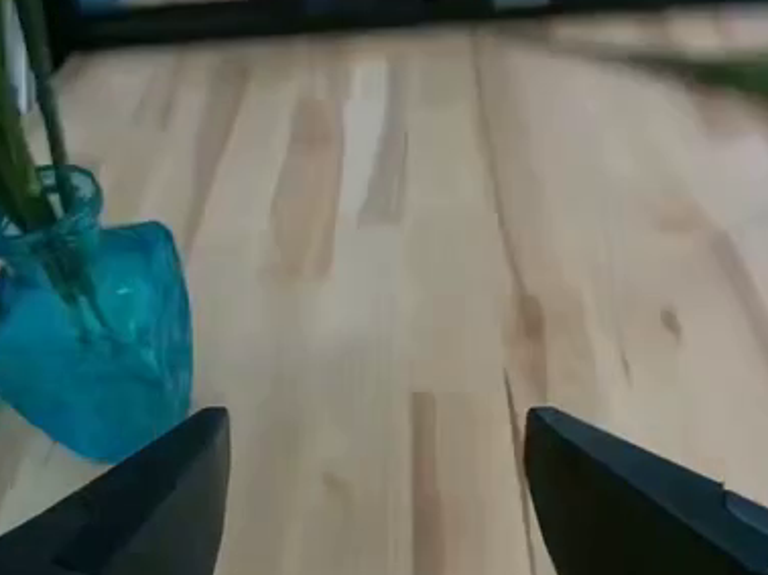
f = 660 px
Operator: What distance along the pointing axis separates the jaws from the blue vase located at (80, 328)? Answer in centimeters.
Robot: 13
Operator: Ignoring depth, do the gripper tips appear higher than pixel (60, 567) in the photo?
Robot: yes
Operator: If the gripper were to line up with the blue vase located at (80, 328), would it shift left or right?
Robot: left
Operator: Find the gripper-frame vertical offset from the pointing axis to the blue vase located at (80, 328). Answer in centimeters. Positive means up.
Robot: -3
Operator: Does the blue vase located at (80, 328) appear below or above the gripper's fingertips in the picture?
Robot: above
